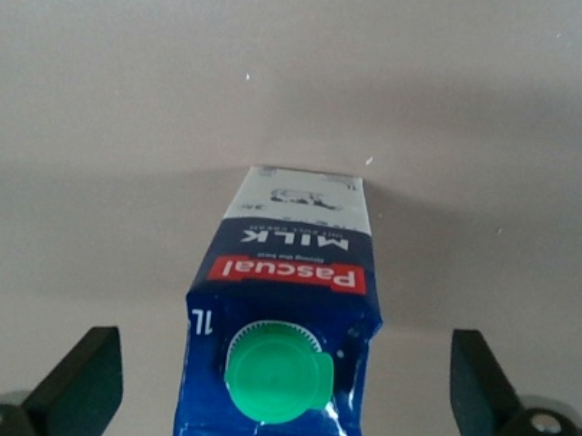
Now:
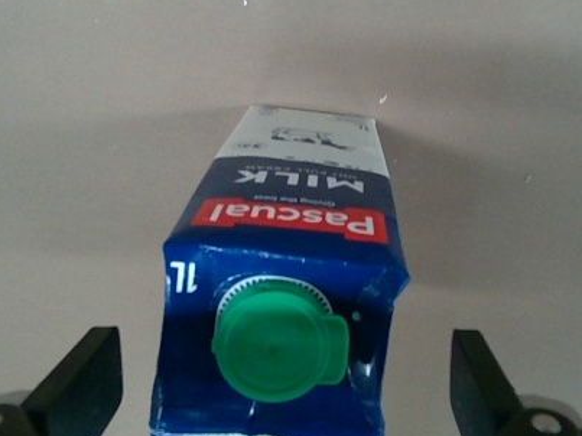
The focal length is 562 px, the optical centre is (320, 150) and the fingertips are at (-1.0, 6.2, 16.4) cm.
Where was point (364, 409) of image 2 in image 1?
[346, 430]
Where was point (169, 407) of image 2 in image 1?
[189, 429]
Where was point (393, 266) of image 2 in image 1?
[369, 313]
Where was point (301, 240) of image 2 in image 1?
[295, 291]
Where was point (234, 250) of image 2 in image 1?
[242, 300]
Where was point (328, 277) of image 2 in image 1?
[317, 322]
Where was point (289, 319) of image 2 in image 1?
[286, 356]
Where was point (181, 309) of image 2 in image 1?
[199, 348]
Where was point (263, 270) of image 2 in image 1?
[265, 316]
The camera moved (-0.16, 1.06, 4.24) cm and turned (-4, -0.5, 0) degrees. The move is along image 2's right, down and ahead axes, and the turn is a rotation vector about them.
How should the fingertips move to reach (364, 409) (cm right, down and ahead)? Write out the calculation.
Same point in image 1: (346, 430)
Lens distortion: small
Corrected for the turn = (346, 430) rotated by (4, 0.5, 0) degrees = (350, 383)
Shift in y = 383 - 409 = -26 px
Pixels from centre = 383 - 150 = 233 px
Depth = (focal length * move down - pixels from centre * move ahead) / shift = (562 * 1.06 - 233 * 4.24) / (-26) = (595.72 - 987.92) / (-26) = -392.2 / (-26) = 15.1 cm
Right of the camera = (x - centre x) * depth / focal length = (364 - 320) * 15.1 / 562 = 1.2 cm
Down from the camera = (y - centre y) * depth / focal length = (409 - 150) * 15.1 / 562 = 7.0 cm
From the fingertips = (right, down, depth) - fingertips = (1.2, 7.0, 15.1) - (-1.0, 6.2, 16.4) = (2.2, 0.8, -1.3) cm
Would closing now pinch that exact spot? maybe
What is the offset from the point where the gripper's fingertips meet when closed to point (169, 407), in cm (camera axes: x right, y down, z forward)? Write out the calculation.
Same point in image 1: (189, 429)
Lens distortion: small
Corrected for the turn = (189, 429) rotated by (4, 0.5, 0) degrees = (198, 381)
Shift in x = 198 - 169 = 29 px
Pixels from centre = 198 - 320 = -122 px
Depth = (focal length * move right - pixels from centre * move ahead) / shift = (562 * (-0.16) - (-122) * 4.24) / 29 = (-89.92 - (-517.28)) / 29 = 427.36 / 29 = 14.7 cm
Right of the camera = (x - centre x) * depth / focal length = (169 - 320) * 14.7 / 562 = -3.9 cm
Down from the camera = (y - centre y) * depth / focal length = (407 - 150) * 14.7 / 562 = 6.7 cm
From the fingertips = (right, down, depth) - fingertips = (-3.9, 6.7, 14.7) - (-1.0, 6.2, 16.4) = (-2.9, 0.5, -1.7) cm
Would closing now pinch that exact spot? maybe
